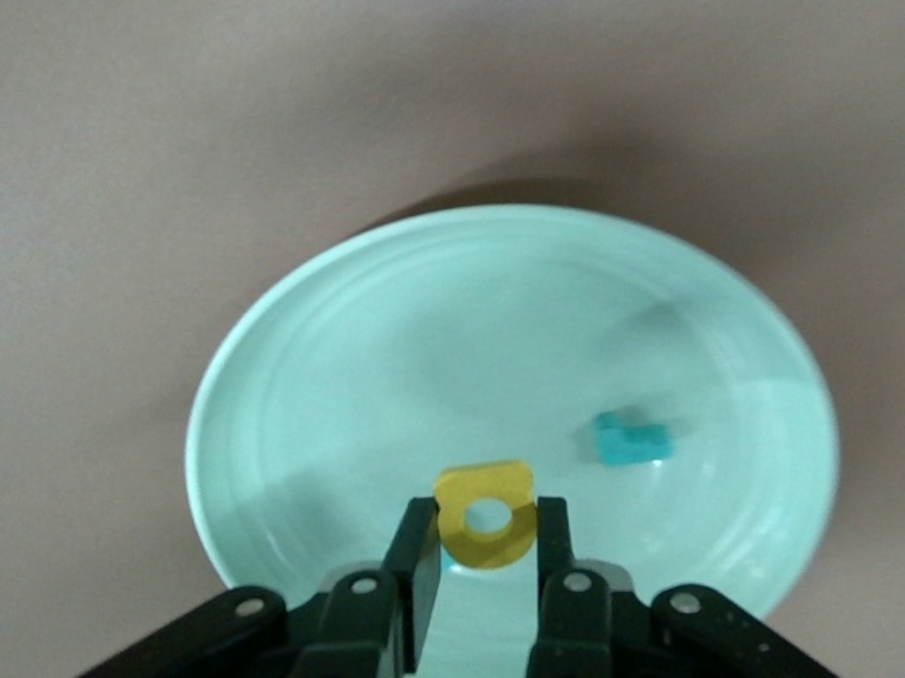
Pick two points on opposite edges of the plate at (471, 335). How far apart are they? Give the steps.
Real span ≈ 18.1 cm
Edge pixels: (195, 401), (832, 414)
Apparent span = √((832 − 195)² + (414 − 401)²) = 637 px
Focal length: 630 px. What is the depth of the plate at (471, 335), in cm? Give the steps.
Depth = focal length × real span / apparent span = 630 × 18.1 / 637 = 17.9 cm
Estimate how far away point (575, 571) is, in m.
0.120
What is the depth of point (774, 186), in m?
0.181
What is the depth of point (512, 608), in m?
0.236
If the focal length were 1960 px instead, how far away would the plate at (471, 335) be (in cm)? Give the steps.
Depth = focal length × real span / apparent span = 1960 × 18.1 / 637 = 55.7 cm
